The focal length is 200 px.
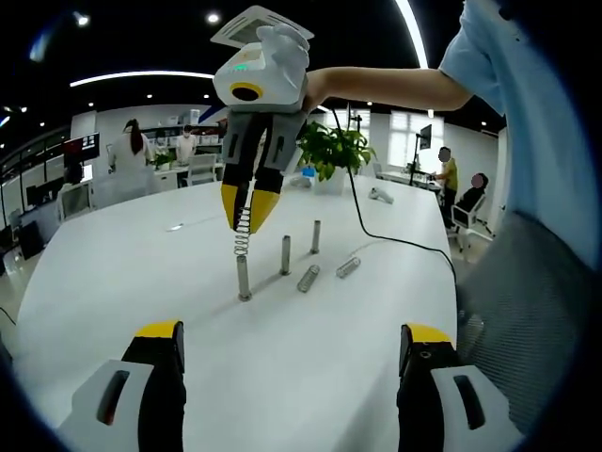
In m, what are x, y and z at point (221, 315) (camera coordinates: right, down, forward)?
(-0.085, 0.093, 0.202)

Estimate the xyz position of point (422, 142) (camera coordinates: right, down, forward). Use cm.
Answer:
(185.2, -133.5, 224.6)

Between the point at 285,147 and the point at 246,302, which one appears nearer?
the point at 285,147

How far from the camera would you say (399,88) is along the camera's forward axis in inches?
7.19

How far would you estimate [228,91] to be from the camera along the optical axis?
128mm

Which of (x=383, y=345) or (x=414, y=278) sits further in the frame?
(x=414, y=278)

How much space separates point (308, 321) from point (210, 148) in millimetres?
5610

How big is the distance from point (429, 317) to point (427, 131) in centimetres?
287.7

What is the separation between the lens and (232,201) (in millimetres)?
193

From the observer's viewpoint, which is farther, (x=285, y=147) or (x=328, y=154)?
(x=328, y=154)

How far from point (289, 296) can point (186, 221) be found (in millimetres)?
381

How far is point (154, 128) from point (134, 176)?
4.597m

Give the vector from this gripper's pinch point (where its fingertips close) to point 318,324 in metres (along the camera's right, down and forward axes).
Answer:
(0.021, 0.040, 0.086)

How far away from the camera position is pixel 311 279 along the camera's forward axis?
27.3 cm

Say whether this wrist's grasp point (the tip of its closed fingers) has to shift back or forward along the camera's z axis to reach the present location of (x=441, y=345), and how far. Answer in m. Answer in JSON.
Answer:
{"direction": "back", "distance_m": 0.048}

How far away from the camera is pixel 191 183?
8.825ft

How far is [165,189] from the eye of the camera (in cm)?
234.6

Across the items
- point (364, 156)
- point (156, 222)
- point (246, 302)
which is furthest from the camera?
point (364, 156)

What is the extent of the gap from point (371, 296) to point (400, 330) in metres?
0.068

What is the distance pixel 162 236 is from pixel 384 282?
0.457m

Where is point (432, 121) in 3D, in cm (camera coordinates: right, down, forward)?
(362.6, -298.5, 373.4)

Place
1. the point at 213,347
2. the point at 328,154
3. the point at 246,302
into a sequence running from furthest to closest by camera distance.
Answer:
the point at 328,154 → the point at 246,302 → the point at 213,347

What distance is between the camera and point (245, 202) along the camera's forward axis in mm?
206

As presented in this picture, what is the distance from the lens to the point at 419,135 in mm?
2246

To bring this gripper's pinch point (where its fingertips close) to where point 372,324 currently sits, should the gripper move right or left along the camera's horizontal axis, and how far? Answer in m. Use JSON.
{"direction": "right", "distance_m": 0.084}

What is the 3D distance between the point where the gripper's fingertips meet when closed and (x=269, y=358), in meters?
0.076

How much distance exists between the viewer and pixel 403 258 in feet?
1.134
